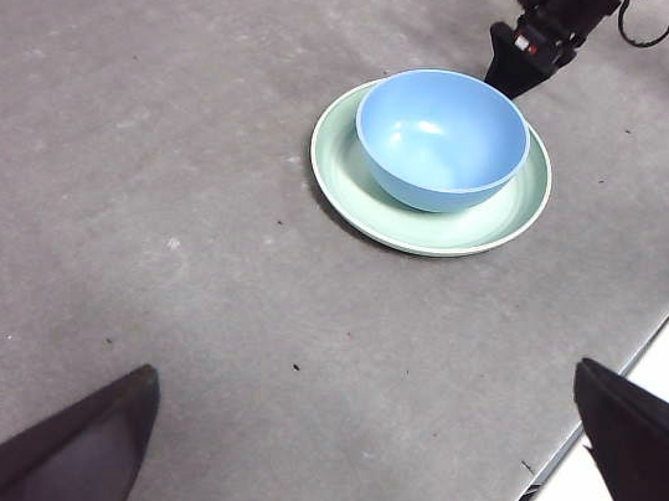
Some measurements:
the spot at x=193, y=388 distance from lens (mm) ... 366
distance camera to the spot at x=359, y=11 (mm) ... 613
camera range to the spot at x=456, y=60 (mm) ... 576
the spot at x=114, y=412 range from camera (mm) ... 106
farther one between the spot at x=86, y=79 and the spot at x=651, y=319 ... spot at x=86, y=79
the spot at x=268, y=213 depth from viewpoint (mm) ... 447
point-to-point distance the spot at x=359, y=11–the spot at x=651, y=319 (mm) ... 428
